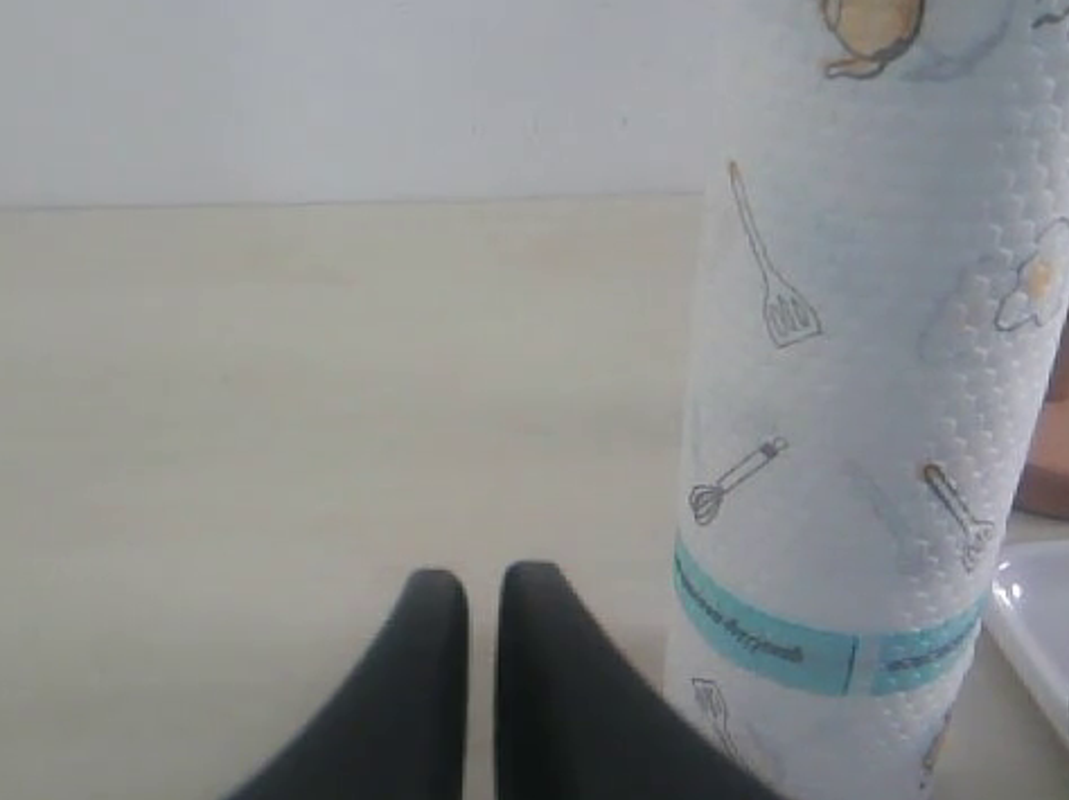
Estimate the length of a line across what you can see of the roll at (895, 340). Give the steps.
True size: about 7.5 cm
Opposite edges: (697, 284), (1048, 384)
Size in pixels = sqrt((1048 - 697)^2 + (384 - 284)^2) = 365 px
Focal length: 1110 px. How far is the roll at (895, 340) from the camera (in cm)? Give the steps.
Depth = focal length * true size / size in pixels = 1110 * 7.5 / 365 = 22.8 cm
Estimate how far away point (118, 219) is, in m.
0.65
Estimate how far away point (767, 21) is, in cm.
20.6
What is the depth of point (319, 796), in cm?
7.1
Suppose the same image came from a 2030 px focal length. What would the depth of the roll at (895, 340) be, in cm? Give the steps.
Depth = focal length * true size / size in pixels = 2030 * 7.5 / 365 = 41.7 cm
